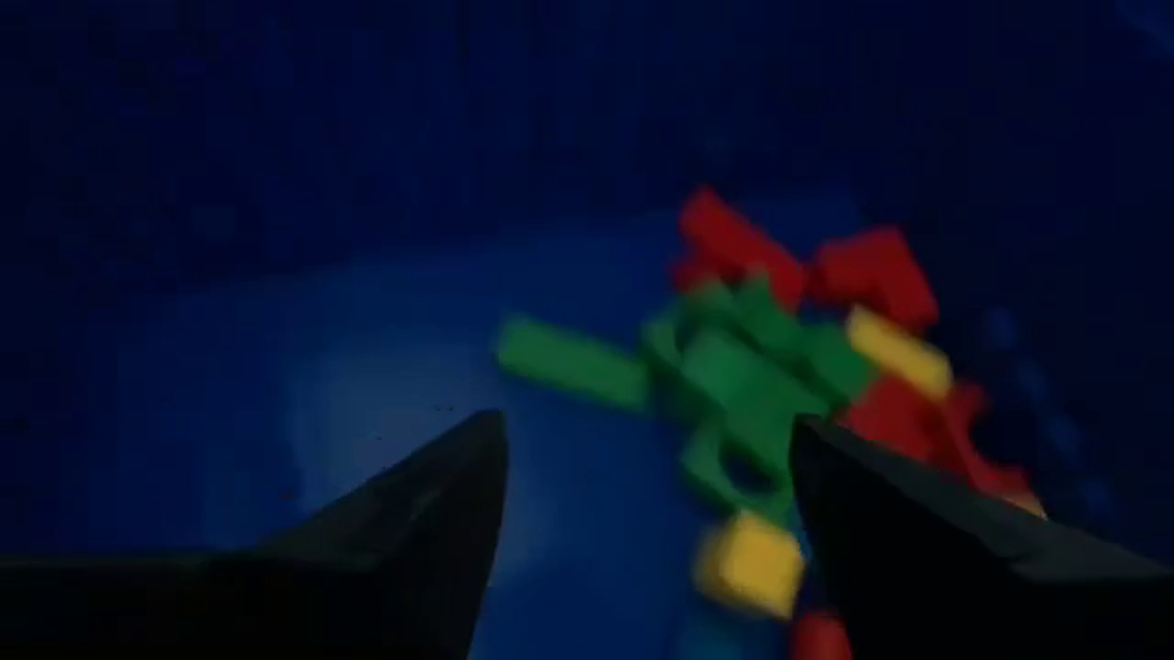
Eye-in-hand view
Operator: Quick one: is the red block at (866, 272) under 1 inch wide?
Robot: Nope.
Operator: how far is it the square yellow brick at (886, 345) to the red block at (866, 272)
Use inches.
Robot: 2.0 inches.
